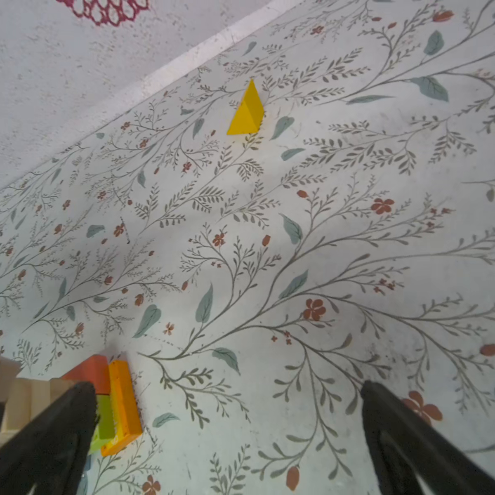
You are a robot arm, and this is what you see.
Which way should the yellow painted wood block at <123, 401> be pushed to move it toward the nearest side edge of the photo, left or right?
Left
To move the yellow painted wood block at <123, 401> onto the spot of the yellow triangular block at <247, 119> by the shortest path, which way does it go in the image, right or left?
Right
